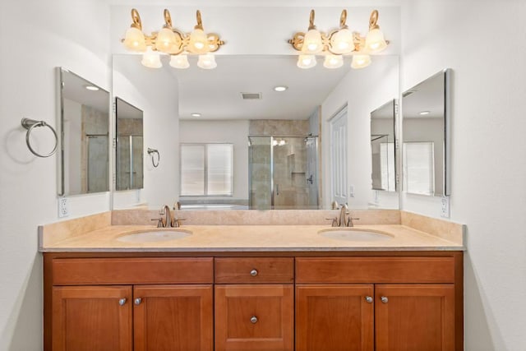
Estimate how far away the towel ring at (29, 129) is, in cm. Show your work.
Opposite edges: (39, 120), (39, 157)
True size ≈ 17.3 cm
Size in the image = 157 − 120 = 37 px
Focal length ≈ 290 px
Distance from the camera = focal length × true size / size in the image = 290 × 17.3 / 37 = 135.6 cm
